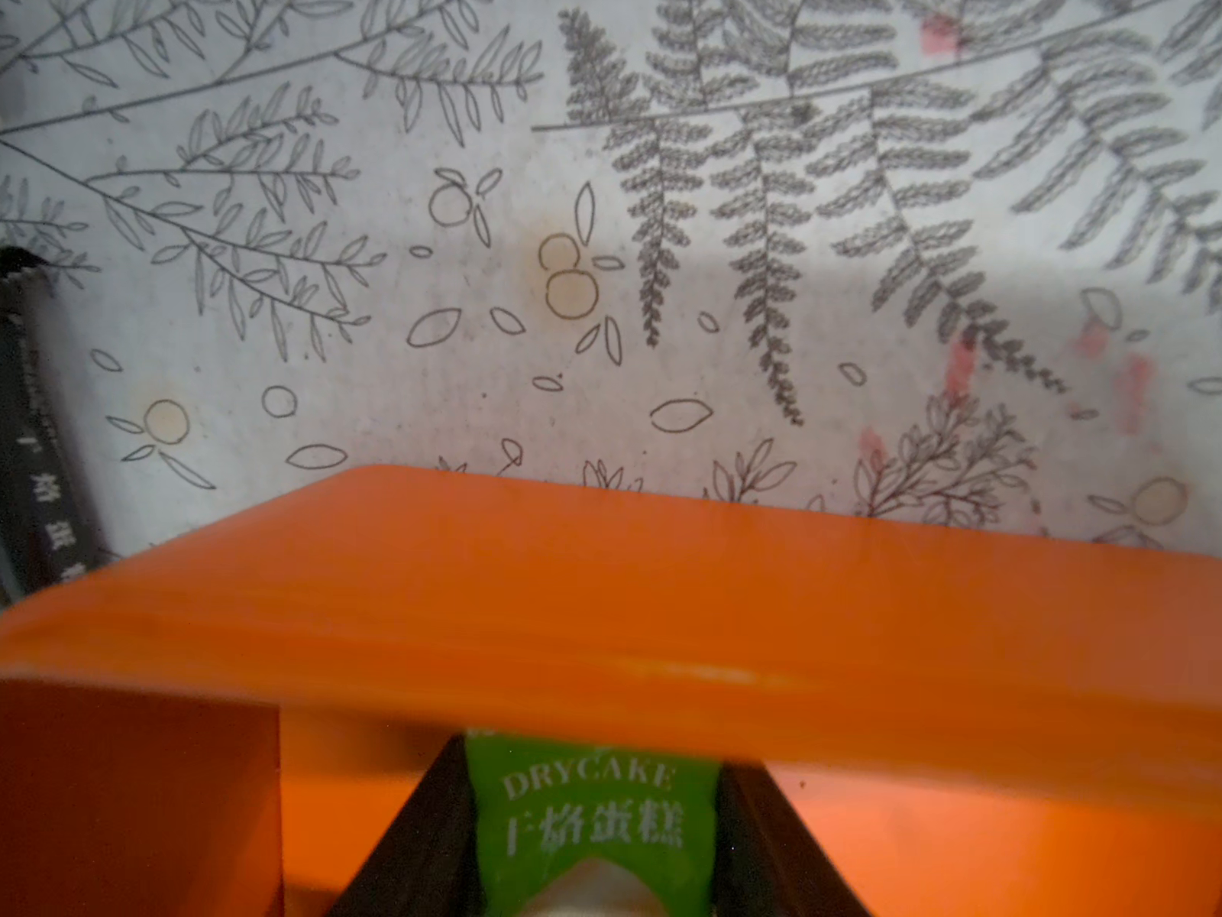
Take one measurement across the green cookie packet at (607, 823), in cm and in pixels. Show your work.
Real size ≈ 3.3 cm
Edges: (476, 823), (715, 823)
Apparent size = 715 - 476 = 239 px
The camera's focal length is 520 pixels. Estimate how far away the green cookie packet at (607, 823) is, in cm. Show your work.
Depth = focal length × real size / apparent size = 520 × 3.3 / 239 = 7.2 cm
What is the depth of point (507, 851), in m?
0.07
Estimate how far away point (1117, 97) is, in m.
0.08
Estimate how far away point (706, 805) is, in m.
0.07
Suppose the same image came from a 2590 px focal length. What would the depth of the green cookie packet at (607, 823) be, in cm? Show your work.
Depth = focal length × real size / apparent size = 2590 × 3.3 / 239 = 35.8 cm
